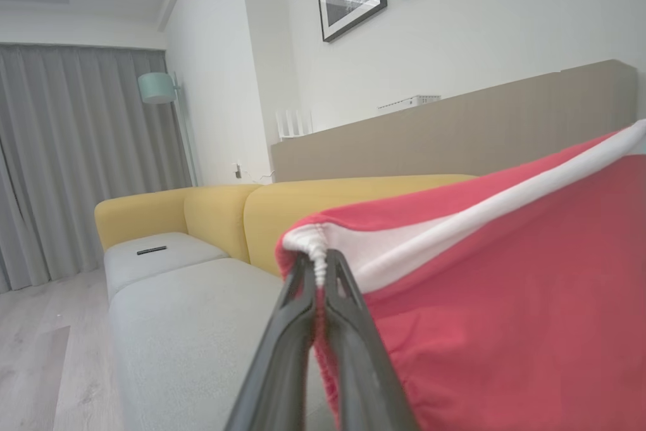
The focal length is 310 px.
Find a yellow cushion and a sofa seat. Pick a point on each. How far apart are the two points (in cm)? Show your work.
Yellow cushion: at (282, 202), depth: about 121.0 cm
Sofa seat: at (130, 267), depth: about 150.0 cm
Difference across the image: about 83.2 cm
Depth difference = 150.0 - 121.0 = 29.0 cm
Straight-line distance = sqrt(difference across the image^2 + depth difference^2) = sqrt(83.2^2 + 29.0^2) = 88.1 cm
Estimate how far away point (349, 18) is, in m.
1.40
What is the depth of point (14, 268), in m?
2.57
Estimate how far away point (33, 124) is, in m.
2.58
